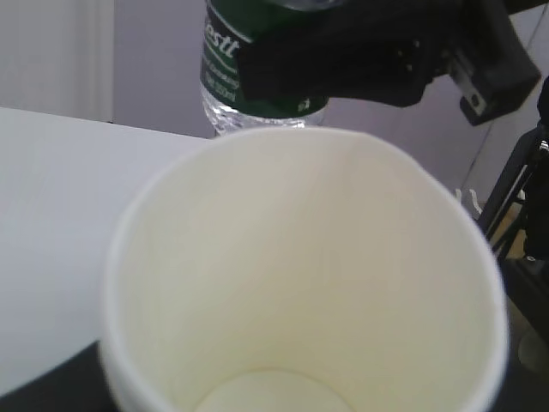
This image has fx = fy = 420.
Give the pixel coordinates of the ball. not in this picture
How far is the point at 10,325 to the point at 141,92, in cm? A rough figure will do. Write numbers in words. one hundred thirty centimetres
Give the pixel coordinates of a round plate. not found
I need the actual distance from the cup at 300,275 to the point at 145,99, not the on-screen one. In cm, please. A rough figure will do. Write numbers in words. one hundred forty-six centimetres
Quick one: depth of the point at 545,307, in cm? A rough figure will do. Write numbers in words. thirty-two centimetres
